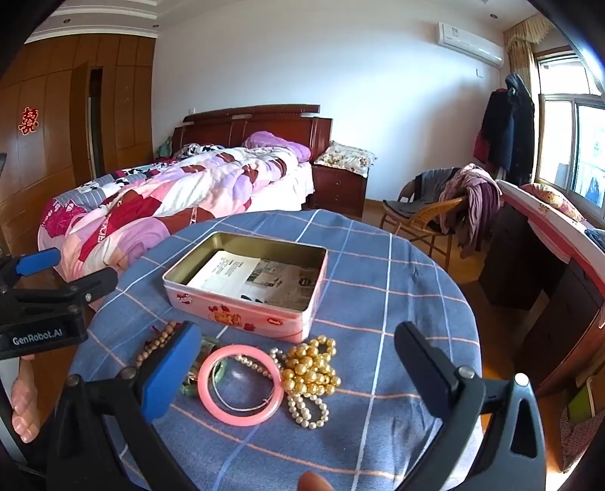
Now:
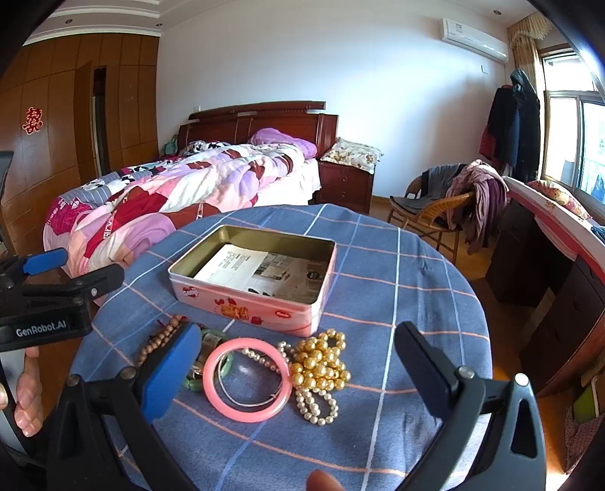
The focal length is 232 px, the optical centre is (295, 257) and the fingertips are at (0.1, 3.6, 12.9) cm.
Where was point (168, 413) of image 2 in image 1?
[165, 417]
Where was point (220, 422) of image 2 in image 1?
[215, 426]
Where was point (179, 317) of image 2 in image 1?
[174, 323]
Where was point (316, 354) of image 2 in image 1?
[307, 361]
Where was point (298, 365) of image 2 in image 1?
[289, 371]
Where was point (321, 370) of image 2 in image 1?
[312, 376]
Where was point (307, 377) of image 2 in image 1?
[298, 383]
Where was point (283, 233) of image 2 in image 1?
[275, 240]
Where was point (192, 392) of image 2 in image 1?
[188, 397]
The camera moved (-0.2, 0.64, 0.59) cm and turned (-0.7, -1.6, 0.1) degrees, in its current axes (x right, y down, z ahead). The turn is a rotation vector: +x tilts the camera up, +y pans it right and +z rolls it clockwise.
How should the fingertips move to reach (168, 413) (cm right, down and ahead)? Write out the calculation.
Same point in image 1: (165, 417)
Lens distortion: too large to triangulate
Depth by eye ≈ 14.6 cm
Right of the camera ≈ -11.1 cm
Down from the camera ≈ 13.6 cm
Offset = (right, down, depth) - fingertips = (-11.1, 13.6, 14.6) - (0.1, 3.6, 12.9) = (-11.2, 10.0, 1.7) cm
Between the fingers? no
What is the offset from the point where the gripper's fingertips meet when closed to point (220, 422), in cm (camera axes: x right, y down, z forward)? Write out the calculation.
Same point in image 1: (215, 426)
Lens distortion: too large to triangulate
Depth by eye ≈ 14.9 cm
Right of the camera ≈ -6.2 cm
Down from the camera ≈ 13.6 cm
Offset = (right, down, depth) - fingertips = (-6.2, 13.6, 14.9) - (0.1, 3.6, 12.9) = (-6.3, 10.0, 2.0) cm
Between the fingers? no
